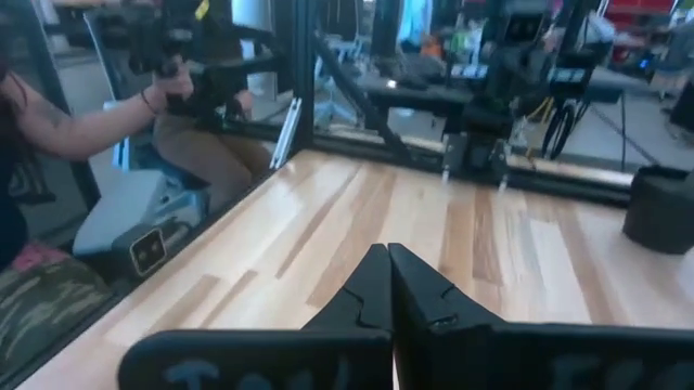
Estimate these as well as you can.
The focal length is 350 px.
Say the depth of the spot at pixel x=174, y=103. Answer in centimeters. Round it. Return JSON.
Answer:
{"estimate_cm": 75}
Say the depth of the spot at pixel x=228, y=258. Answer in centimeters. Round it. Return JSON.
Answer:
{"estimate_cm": 45}
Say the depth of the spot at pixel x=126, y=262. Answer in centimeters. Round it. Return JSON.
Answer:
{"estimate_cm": 38}
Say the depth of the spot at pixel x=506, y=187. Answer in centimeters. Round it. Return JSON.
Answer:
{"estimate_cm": 67}
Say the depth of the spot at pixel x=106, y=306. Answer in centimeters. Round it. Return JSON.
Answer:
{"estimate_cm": 37}
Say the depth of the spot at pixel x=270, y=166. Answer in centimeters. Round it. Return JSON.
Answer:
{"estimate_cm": 68}
